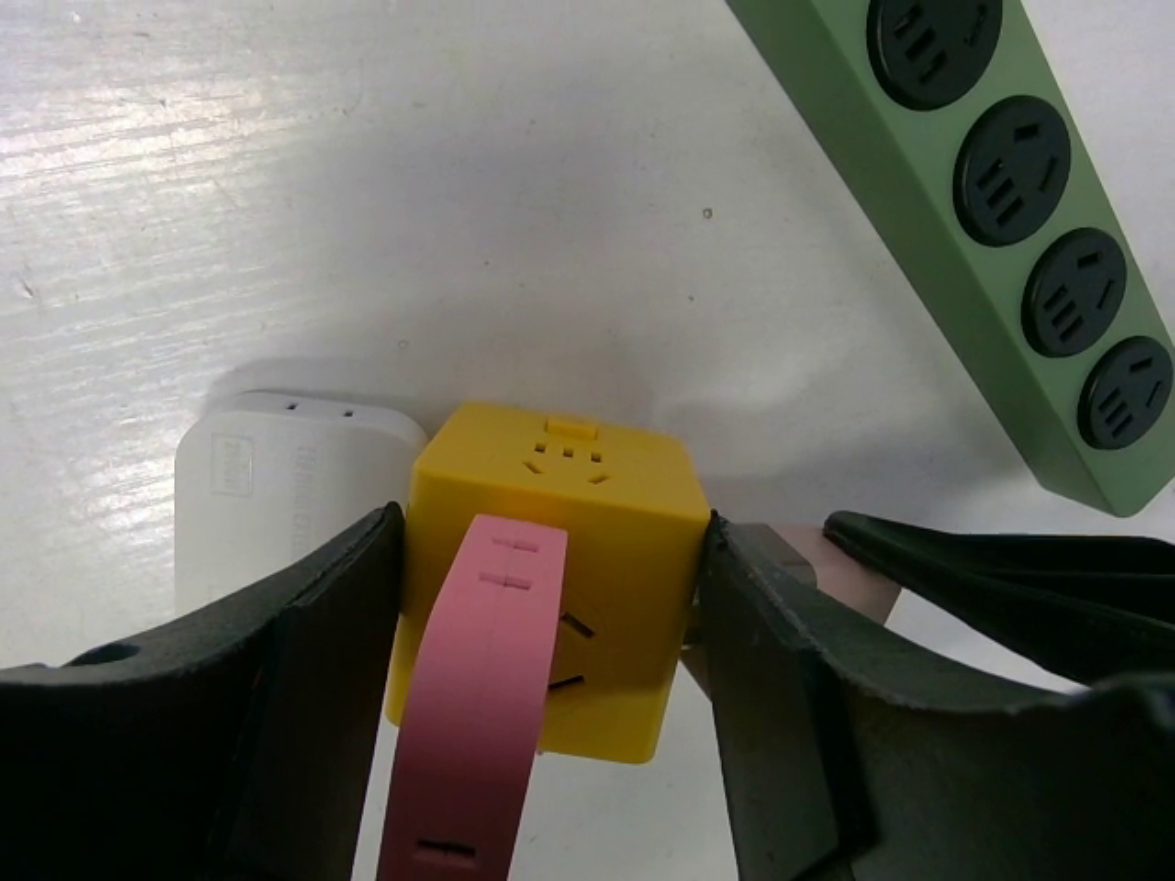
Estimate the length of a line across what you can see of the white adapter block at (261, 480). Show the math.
Real size ≈ 5.6 cm
Edges: (175, 523), (400, 411)
Apparent size = √((400 - 175)² + (523 - 411)²) = 251 px
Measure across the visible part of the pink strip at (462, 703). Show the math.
Real size ≈ 1.6 cm
Edges: (410, 693), (542, 719)
Apparent size = √((542 - 410)² + (719 - 693)²) = 135 px
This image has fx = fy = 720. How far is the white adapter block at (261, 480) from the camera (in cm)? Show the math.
Depth = focal length · real size / apparent size = 720 · 5.6 / 251 = 16.1 cm
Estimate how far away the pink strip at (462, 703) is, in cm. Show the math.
Depth = focal length · real size / apparent size = 720 · 1.6 / 135 = 8.5 cm
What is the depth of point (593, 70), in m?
0.173
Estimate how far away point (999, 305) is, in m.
0.199
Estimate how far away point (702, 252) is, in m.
0.197
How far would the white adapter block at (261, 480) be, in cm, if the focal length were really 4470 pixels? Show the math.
Depth = focal length · real size / apparent size = 4470 · 5.6 / 251 = 99.7 cm
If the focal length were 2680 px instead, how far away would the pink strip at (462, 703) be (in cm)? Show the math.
Depth = focal length · real size / apparent size = 2680 · 1.6 / 135 = 31.8 cm
